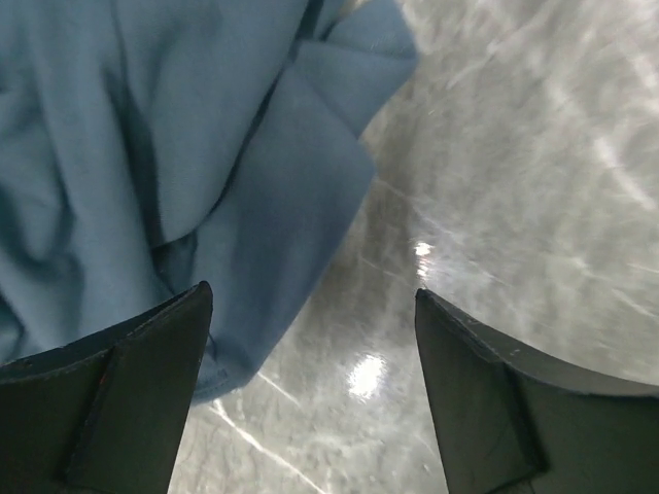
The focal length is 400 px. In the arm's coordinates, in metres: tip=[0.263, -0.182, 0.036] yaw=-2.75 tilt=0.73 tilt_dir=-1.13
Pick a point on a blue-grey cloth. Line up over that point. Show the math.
Blue-grey cloth: pixel (181, 149)
Spot straight below the gripper: (316, 283)
Error right in the image ≈ -0.054 m
Error up in the image ≈ 0.055 m
Image right, in the arm's axes = (cos(yaw), sin(yaw)) = (cos(-2.75), sin(-2.75)) = (-0.924, -0.382)
Image up, in the arm's axes = (-sin(yaw), cos(yaw)) = (0.382, -0.924)
Move = error right * image right + error up * image up = -0.054 * (-0.924, -0.382) + 0.055 * (0.382, -0.924) = (0.071, -0.030) m
Goal = tip + move = (0.263, -0.182) + (0.071, -0.030) = (0.334, -0.212) m
Distance to move = sqrt(0.071^2 + (-0.030)^2) = 0.077 m
Lined up before moving (within 0.02 m)? 0.077 >= 0.02, so no
